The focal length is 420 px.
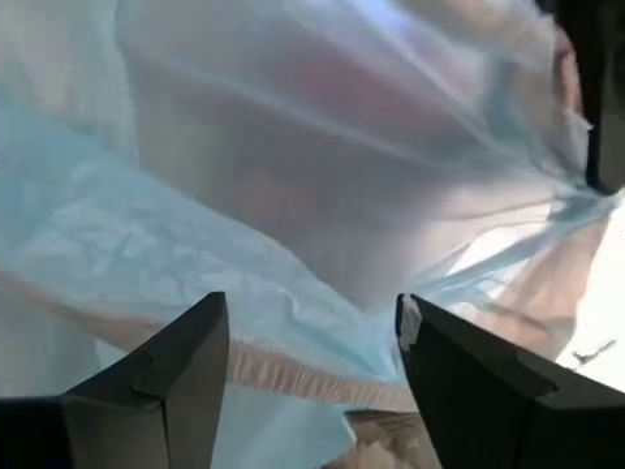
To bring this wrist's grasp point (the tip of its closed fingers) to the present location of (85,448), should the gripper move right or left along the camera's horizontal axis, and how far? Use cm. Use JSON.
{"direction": "left", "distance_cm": 2.2}

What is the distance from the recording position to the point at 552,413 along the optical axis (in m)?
0.055

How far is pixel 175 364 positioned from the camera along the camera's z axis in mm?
64

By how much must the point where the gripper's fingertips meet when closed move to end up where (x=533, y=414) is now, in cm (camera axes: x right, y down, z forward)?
(2.8, 0.4, -5.1)

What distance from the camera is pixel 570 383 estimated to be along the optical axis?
0.064 meters

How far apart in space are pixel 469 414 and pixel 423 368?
1.6 cm

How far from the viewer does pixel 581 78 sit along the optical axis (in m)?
0.183

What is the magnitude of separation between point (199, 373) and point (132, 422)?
0.091 feet

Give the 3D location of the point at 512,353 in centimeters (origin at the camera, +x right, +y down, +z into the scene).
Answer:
(3.4, 2.0, 7.4)

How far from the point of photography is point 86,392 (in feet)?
0.183

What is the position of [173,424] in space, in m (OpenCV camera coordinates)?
(-0.020, 0.028, 0.060)

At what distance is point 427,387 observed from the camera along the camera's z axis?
0.283ft

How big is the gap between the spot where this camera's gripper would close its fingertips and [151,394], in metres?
0.059

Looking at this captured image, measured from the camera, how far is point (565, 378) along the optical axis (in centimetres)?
6.6

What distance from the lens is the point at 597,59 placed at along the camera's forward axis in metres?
0.179

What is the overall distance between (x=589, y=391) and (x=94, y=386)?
70 mm

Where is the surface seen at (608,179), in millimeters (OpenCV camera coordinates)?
(116, -22, 175)

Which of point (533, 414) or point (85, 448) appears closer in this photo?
point (85, 448)

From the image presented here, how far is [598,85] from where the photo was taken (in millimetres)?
180
